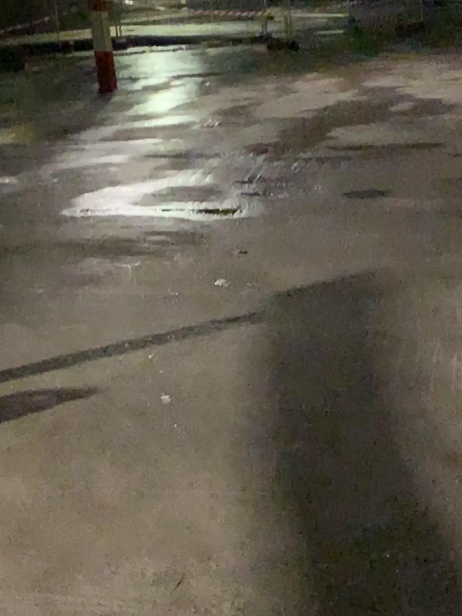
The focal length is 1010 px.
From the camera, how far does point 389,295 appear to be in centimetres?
381

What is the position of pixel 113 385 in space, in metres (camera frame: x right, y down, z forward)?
(-0.37, 0.24, 3.19)

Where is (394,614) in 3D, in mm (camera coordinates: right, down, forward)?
(325, 607, 2016)

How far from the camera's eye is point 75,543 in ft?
7.77

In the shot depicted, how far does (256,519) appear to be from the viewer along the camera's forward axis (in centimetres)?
239

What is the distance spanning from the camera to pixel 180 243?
488 centimetres

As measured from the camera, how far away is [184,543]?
2325mm

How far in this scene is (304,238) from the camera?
15.7 feet

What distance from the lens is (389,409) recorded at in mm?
2848

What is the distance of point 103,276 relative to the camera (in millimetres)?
4401

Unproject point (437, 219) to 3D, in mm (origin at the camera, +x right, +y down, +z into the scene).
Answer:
(1013, -436, 4938)

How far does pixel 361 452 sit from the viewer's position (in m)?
2.64
